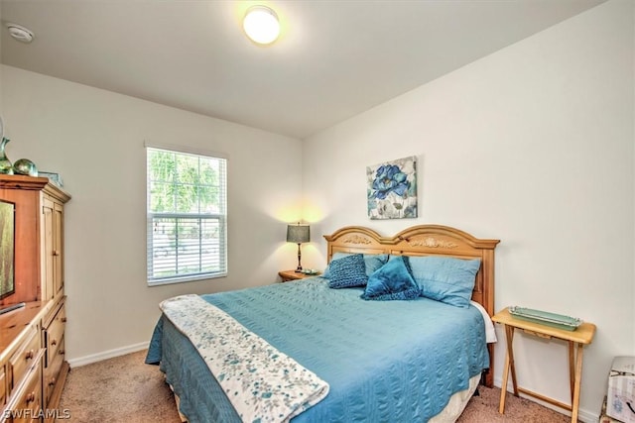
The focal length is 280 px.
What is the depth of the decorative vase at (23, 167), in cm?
181.3
